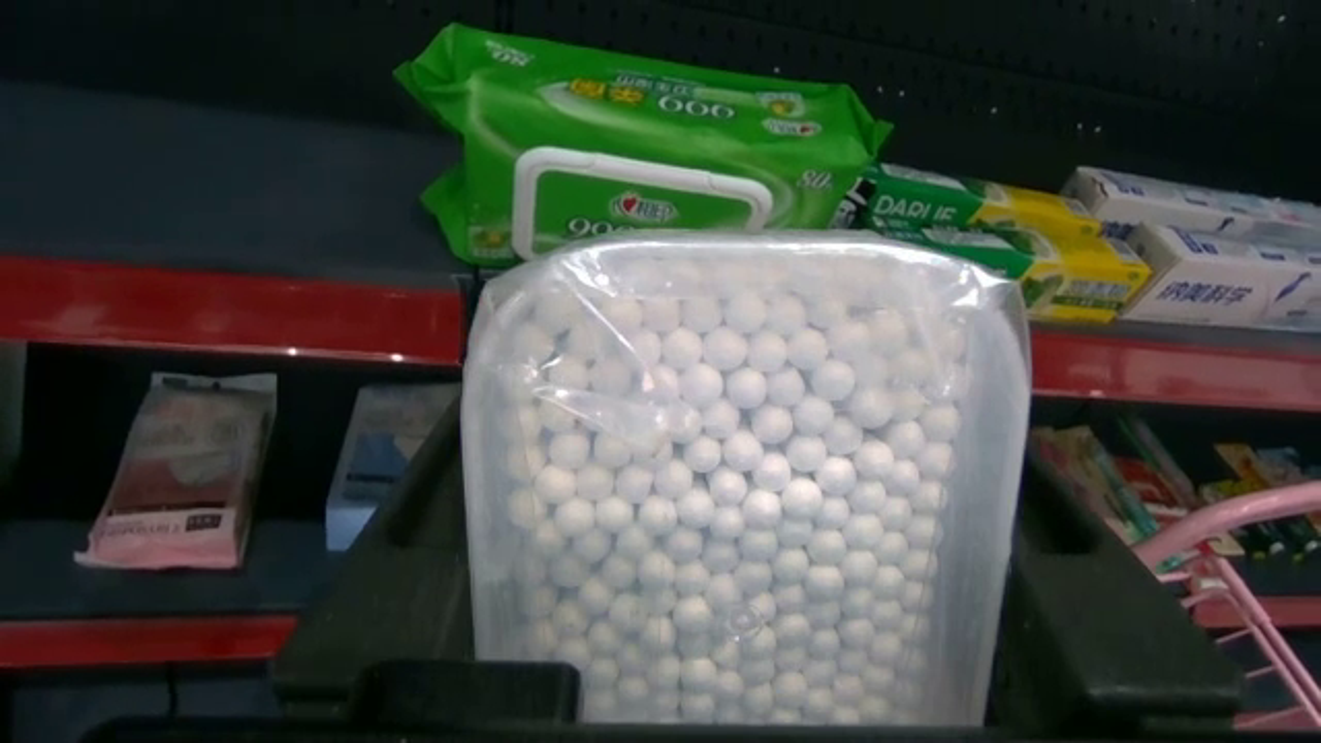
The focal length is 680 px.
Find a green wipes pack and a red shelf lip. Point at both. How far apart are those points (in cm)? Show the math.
Green wipes pack: pixel (616, 141), depth ≈ 28.9 cm
Red shelf lip: pixel (79, 302), depth ≈ 30.8 cm
Offset across the image ≈ 25.5 cm
Depth offset = 30.8 − 28.9 = 1.9 cm
Total distance = √(offset across the image² + depth offset²) = √(25.5² + 1.9²) = 25.6 cm
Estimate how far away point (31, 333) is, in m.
0.308
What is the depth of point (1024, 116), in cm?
65.5
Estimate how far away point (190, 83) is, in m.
0.412
